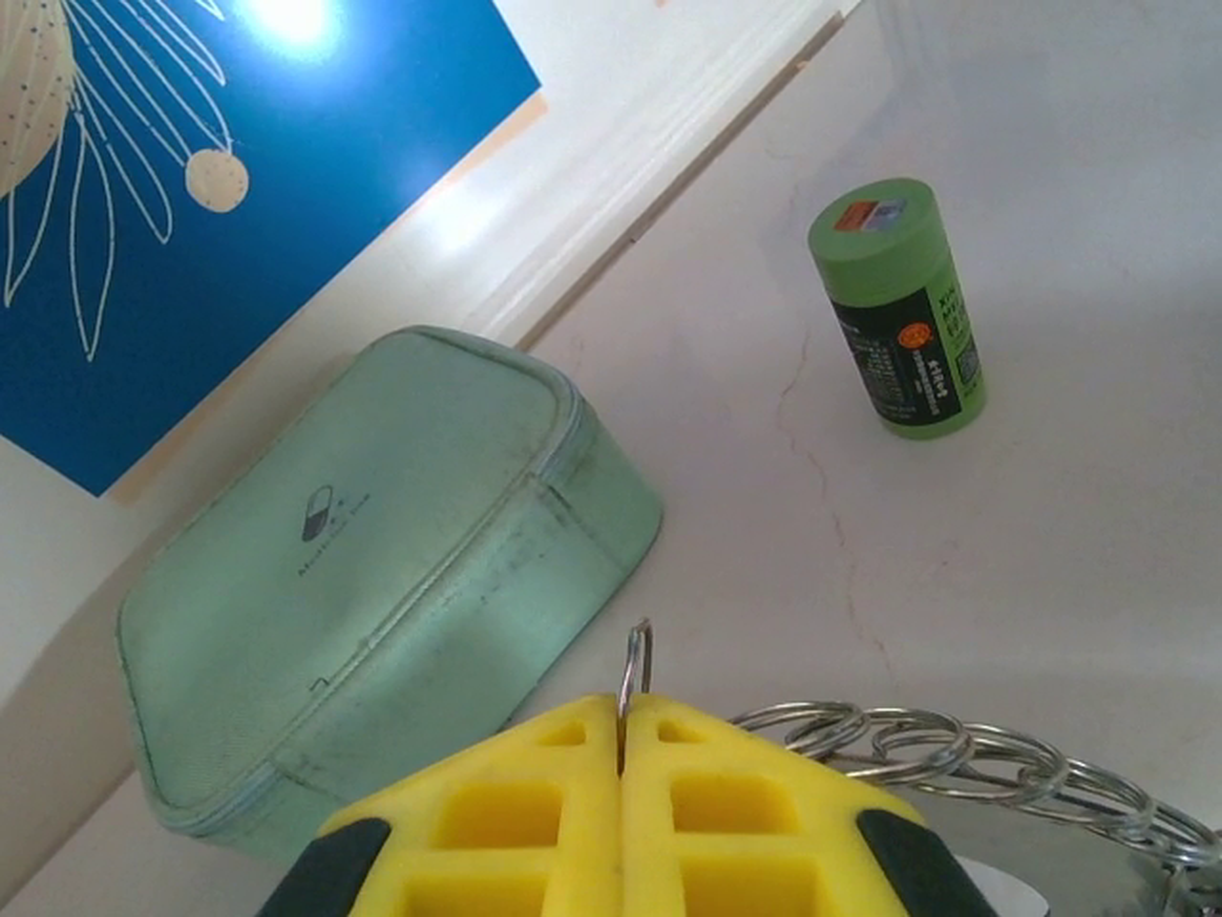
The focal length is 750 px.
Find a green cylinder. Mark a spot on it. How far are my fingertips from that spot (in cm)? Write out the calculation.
Where the fingertips would meet: pixel (624, 736), depth ≈ 9.4 cm
Green cylinder: pixel (881, 247), depth ≈ 27.7 cm
Forward = object depth - fingertip depth = 27.7 - 9.4 = 18.3 cm
Right of the fingertips ≈ 9.8 cm
Down from the fingertips ≈ -11.3 cm
Straight-line distance = sqrt(forward^2 + right^2 + down^2) = sqrt(18.3^2 + 9.8^2 + (-11.3)^2) = 23.6 cm
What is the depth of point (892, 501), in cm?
33.0
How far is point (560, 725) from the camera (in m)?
0.082
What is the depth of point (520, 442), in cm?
34.1
